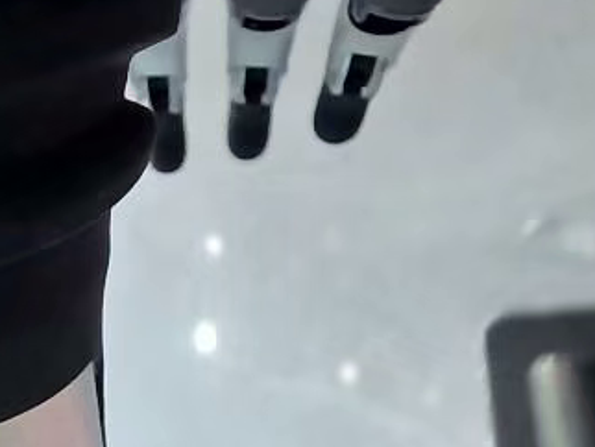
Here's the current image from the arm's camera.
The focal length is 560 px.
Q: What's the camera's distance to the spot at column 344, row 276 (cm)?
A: Maybe 23.4 cm.
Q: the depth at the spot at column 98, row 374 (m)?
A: Around 0.084 m.
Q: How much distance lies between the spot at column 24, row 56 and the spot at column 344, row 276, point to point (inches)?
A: roughly 7.7 in
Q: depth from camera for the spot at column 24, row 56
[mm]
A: Somewhere near 46 mm.
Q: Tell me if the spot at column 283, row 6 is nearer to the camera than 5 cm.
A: No.
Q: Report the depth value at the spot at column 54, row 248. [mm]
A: Its depth is about 60 mm.
